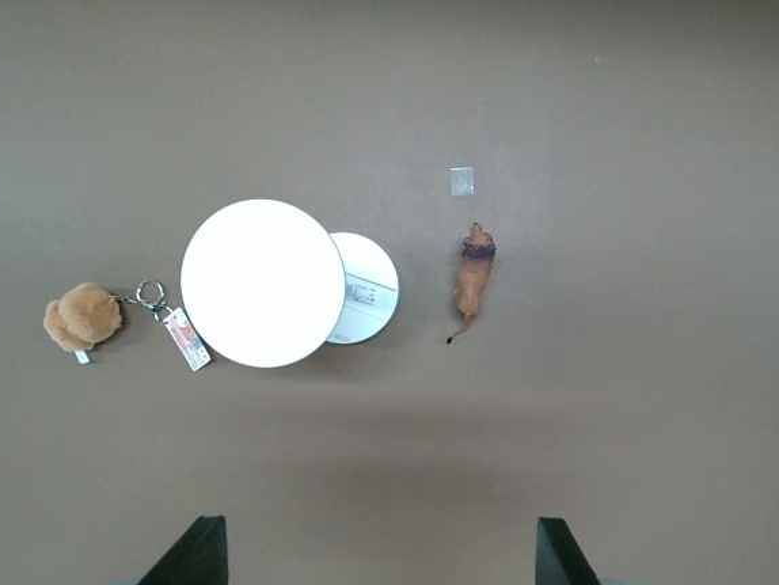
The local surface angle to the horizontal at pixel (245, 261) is 1 degree.
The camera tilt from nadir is 4 degrees.
